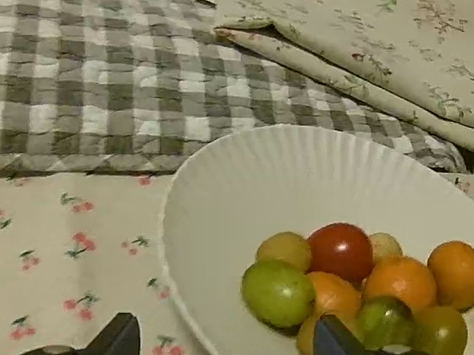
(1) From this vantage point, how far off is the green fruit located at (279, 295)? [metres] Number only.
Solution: 0.23
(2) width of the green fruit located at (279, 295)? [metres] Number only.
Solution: 0.03
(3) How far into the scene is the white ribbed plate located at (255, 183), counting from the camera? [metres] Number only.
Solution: 0.30
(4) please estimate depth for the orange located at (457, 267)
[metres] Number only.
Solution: 0.26
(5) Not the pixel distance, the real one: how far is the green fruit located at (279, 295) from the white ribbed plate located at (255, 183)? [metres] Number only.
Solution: 0.09
